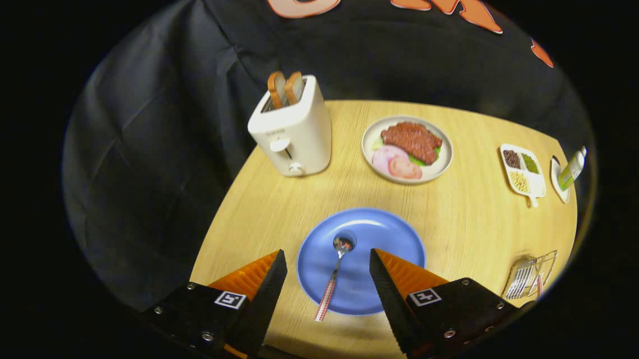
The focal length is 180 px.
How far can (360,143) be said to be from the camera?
43.2 cm

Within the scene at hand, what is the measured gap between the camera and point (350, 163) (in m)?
0.403

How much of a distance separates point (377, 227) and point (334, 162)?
0.199 meters

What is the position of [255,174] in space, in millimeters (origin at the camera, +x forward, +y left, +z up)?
(462, 169, 15)

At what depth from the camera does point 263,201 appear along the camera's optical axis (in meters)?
0.401

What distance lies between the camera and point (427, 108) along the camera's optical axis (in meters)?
0.459

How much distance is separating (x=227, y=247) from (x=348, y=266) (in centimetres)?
26.5

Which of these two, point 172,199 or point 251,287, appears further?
point 172,199

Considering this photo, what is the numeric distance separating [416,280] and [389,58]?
0.644 metres

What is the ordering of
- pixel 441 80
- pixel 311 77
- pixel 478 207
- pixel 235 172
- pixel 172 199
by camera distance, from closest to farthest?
pixel 478 207
pixel 311 77
pixel 441 80
pixel 172 199
pixel 235 172

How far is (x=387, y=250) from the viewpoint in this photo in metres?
0.262

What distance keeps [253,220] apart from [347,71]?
2.051ft

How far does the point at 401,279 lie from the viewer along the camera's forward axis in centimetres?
9.1

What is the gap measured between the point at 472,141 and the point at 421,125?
0.498ft

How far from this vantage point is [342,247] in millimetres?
275

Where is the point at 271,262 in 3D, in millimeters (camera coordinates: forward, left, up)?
(124, 37, -72)

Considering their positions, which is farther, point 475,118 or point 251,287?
point 475,118

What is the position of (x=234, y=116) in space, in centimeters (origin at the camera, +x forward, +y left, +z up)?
(69.3, 37.0, 30.9)

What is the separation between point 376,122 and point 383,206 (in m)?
0.234

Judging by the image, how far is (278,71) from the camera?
656mm

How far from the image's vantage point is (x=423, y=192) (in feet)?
1.021

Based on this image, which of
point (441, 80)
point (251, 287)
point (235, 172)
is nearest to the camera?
point (251, 287)
